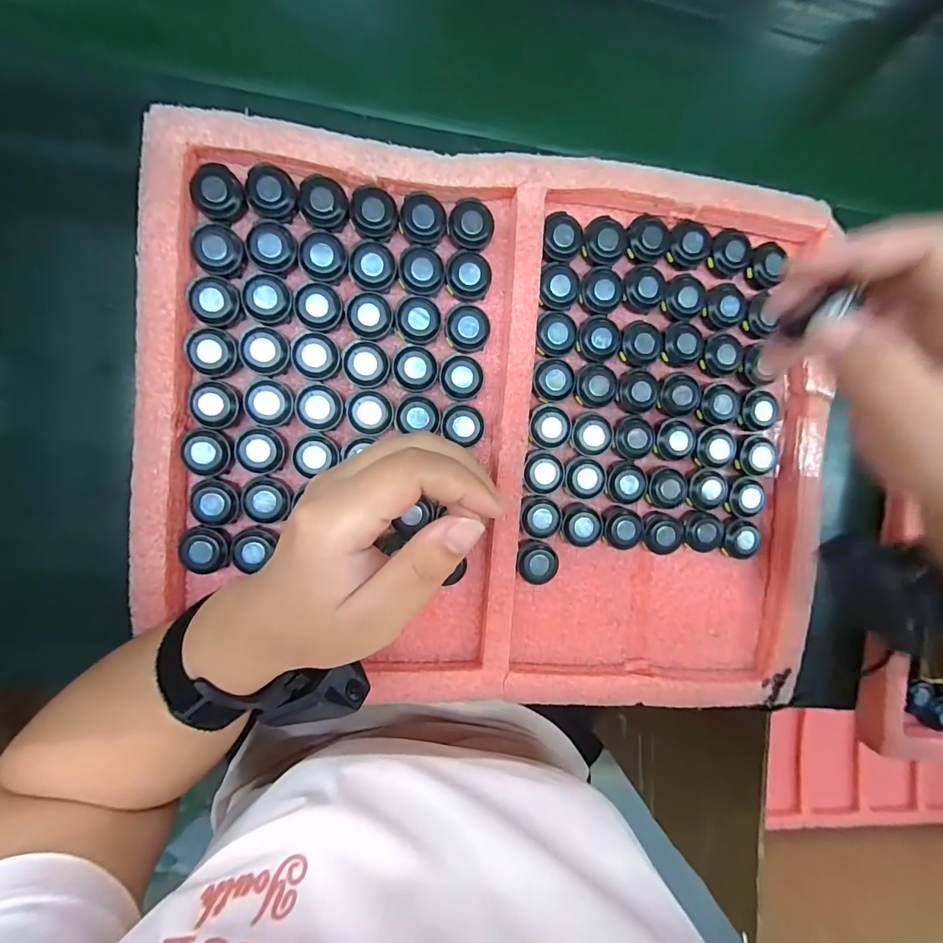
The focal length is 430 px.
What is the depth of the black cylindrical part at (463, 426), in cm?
28.7
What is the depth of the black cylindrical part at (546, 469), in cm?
29.7
